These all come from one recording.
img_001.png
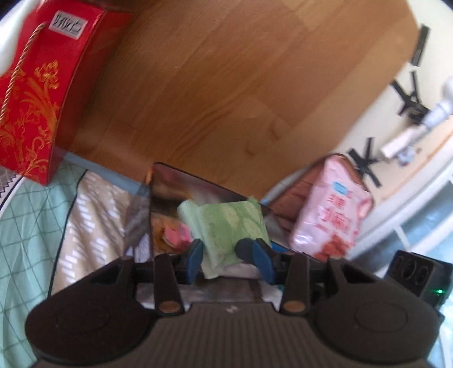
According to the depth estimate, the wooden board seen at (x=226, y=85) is 23.0cm from the camera.
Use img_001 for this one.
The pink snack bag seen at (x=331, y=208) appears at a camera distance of 34.4cm.
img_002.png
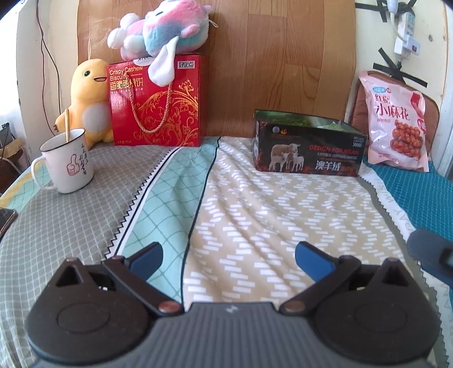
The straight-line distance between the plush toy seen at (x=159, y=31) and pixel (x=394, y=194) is 49.2cm.
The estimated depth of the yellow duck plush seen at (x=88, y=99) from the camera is 33.3cm.
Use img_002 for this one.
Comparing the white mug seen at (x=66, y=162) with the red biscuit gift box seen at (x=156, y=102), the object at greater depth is the red biscuit gift box.
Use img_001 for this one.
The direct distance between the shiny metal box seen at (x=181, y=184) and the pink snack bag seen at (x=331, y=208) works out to 26.5cm.
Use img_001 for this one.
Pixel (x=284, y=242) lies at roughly 28.0cm from the camera.
